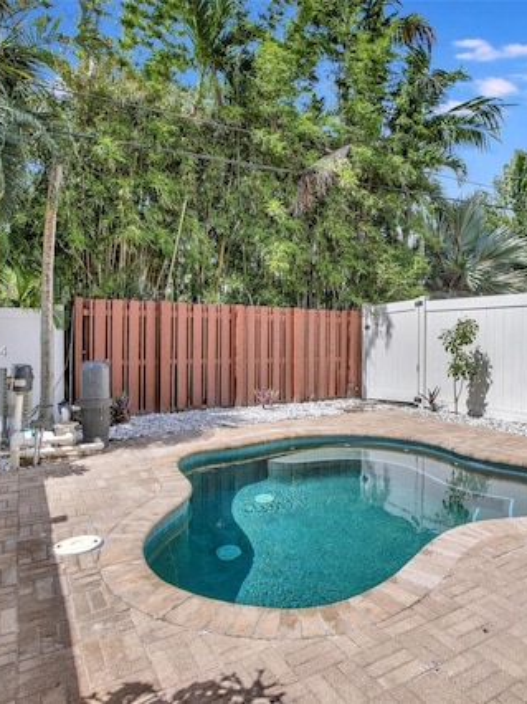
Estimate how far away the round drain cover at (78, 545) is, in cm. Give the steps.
Edge pixels: (53, 549), (103, 540)
True size ≈ 33.4 cm
Size in the image = √((103 - 53)² + (549 - 540)²) = 51 px
Focal length ≈ 510 px
Distance = focal length × true size / size in the image = 510 × 33.4 / 51 = 334.0 cm
